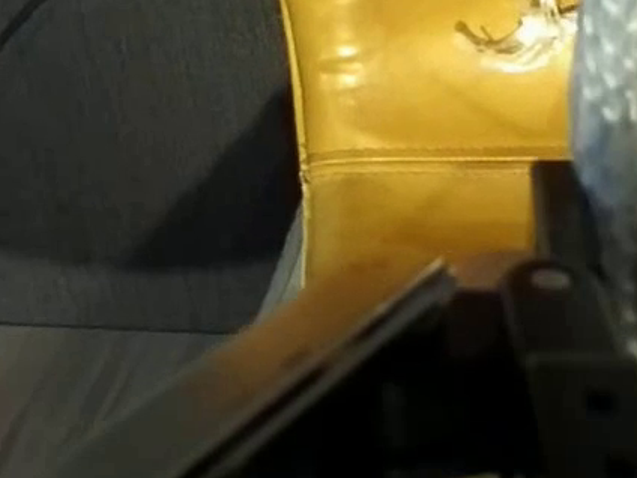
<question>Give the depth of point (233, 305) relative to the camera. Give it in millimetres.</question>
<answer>1687 mm</answer>
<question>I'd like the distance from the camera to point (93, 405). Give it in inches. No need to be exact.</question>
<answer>65 in</answer>
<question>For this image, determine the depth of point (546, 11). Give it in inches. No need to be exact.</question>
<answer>20 in</answer>
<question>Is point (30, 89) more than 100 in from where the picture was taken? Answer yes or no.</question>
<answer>no</answer>
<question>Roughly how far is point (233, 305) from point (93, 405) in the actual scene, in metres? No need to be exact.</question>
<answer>0.24 m</answer>
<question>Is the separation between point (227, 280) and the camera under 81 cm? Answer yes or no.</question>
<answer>no</answer>
